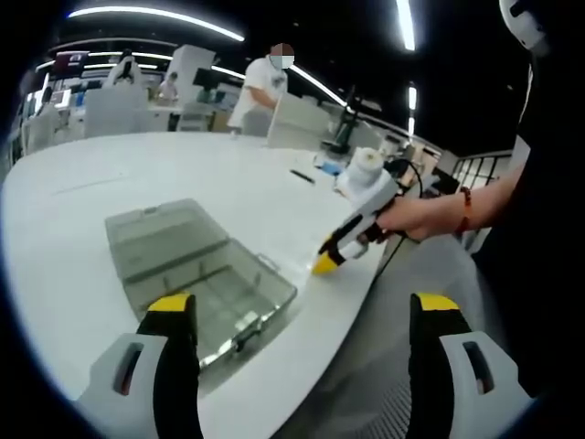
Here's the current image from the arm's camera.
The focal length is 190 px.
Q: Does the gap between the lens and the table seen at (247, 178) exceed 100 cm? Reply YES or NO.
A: NO.
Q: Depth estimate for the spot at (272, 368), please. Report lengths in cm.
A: Approximately 15.3 cm.
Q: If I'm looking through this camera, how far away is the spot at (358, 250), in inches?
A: Approximately 9.5 in.
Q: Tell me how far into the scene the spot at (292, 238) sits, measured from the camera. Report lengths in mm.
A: Approximately 382 mm.
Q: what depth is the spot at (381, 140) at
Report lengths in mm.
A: Approximately 4914 mm.
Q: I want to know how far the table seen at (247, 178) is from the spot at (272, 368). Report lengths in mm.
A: Approximately 526 mm.
